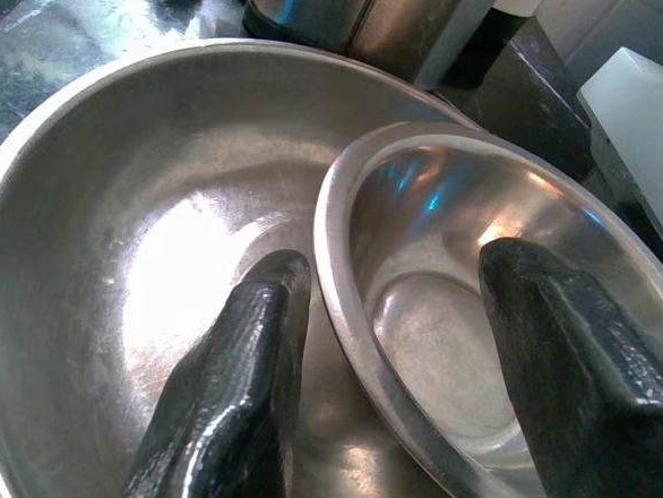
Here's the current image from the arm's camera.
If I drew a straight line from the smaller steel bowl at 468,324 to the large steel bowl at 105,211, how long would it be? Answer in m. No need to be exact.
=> Approx. 0.12 meters.
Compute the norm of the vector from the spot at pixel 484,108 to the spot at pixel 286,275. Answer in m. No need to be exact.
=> Approx. 0.27 meters.
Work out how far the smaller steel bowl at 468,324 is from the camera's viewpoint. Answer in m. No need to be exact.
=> Approx. 0.16 meters.
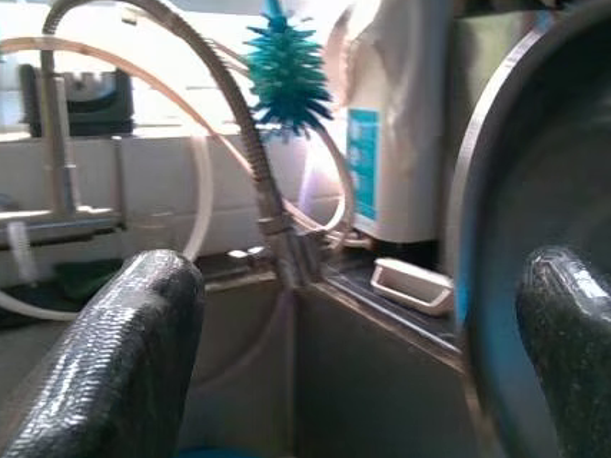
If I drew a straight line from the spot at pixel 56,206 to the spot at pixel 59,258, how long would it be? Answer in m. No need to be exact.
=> Approx. 0.06 meters.
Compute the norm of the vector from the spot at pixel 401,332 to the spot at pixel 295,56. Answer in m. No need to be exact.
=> Approx. 0.21 meters.
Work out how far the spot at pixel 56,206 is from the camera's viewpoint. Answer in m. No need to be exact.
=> Approx. 0.45 meters.
